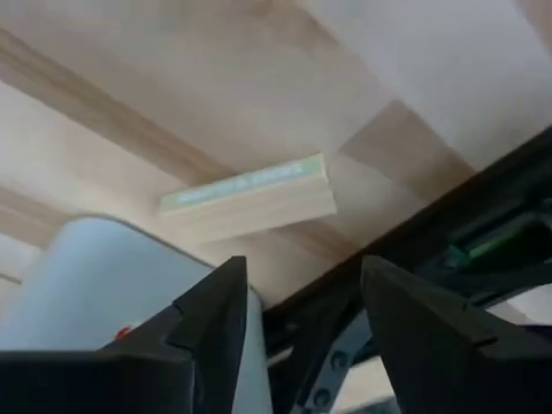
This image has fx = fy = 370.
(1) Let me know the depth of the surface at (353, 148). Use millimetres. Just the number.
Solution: 157
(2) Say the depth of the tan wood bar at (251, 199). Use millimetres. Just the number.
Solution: 161
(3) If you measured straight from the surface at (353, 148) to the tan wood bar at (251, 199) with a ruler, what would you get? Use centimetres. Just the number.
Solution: 4.8
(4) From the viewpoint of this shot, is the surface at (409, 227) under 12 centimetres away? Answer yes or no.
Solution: no
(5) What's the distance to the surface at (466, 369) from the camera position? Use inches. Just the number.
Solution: 2.3
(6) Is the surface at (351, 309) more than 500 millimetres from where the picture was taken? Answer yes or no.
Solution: no
